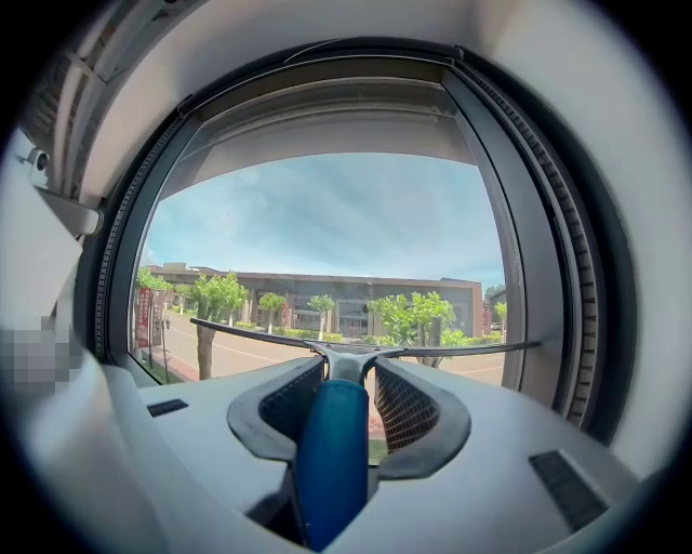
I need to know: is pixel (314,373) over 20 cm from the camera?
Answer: No.
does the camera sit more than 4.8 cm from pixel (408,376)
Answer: Yes.
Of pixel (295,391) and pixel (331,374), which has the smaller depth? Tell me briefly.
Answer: Comparing pixel (295,391) and pixel (331,374), the smaller distance from the camera belongs to pixel (295,391).
